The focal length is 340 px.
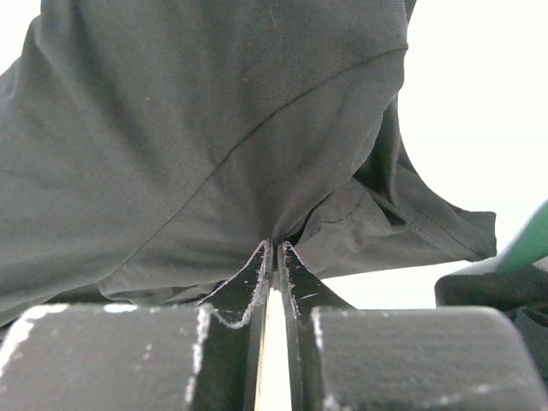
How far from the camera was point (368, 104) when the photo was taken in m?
0.132

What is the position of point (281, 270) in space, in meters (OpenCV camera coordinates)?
(0.001, 0.023, 0.127)

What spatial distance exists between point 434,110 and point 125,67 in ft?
0.474

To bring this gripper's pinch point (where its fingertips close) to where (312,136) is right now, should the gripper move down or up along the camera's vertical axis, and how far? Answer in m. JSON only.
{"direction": "up", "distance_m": 0.047}

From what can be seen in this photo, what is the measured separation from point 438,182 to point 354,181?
68 millimetres

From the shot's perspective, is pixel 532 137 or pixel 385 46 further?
pixel 532 137

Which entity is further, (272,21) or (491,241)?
(491,241)

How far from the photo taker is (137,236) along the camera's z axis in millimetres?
174

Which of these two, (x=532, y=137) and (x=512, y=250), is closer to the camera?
(x=532, y=137)

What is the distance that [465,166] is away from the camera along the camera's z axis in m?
0.184

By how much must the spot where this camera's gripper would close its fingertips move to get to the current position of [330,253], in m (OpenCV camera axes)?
(0.029, 0.007, 0.027)

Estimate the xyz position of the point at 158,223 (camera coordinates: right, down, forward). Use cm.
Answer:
(-6.0, 0.8, 16.7)

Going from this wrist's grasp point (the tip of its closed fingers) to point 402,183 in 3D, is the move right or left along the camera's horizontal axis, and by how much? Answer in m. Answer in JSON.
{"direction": "right", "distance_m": 0.061}

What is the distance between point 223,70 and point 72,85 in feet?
0.214

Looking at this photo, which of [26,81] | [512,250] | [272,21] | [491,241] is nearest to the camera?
[272,21]

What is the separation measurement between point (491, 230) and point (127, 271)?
203mm

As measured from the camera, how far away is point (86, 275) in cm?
19.5

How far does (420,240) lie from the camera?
0.566 feet

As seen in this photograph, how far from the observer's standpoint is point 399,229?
0.536 feet

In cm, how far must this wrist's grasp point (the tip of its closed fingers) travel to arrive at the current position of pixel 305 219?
1.8

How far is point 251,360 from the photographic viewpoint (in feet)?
0.221

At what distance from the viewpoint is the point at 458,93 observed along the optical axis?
16.1 cm

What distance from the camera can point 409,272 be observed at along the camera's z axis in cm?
23.3

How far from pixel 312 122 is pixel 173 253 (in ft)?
0.331

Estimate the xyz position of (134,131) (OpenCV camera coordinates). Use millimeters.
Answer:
(-64, -34, 149)

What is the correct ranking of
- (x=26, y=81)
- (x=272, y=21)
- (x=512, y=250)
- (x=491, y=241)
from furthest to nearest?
(x=512, y=250) > (x=491, y=241) > (x=26, y=81) > (x=272, y=21)

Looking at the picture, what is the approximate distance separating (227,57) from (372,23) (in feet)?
0.183
